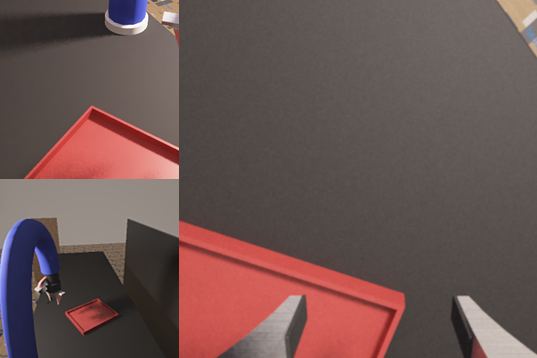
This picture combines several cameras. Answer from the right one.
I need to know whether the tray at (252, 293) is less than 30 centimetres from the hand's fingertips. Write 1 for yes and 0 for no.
1
